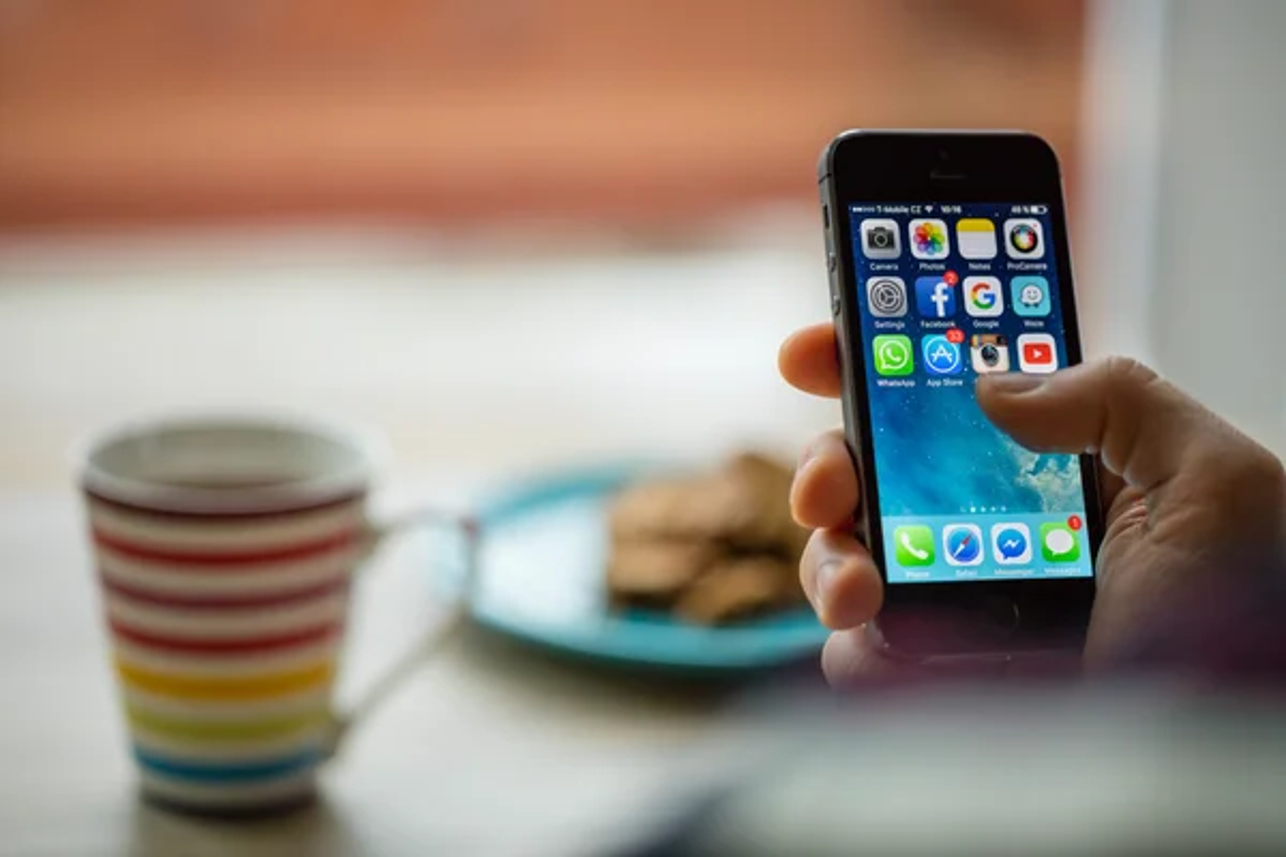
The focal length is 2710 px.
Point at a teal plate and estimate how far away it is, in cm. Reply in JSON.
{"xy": [573, 594], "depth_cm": 88.1}
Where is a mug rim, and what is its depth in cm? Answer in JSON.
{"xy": [238, 498], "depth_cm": 73.3}
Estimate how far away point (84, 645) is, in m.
0.853
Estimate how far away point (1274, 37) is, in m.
1.152
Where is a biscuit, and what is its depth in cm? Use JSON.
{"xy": [738, 590], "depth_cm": 85.6}
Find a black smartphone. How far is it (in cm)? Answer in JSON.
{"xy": [918, 371], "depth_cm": 64.2}
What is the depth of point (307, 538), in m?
0.740
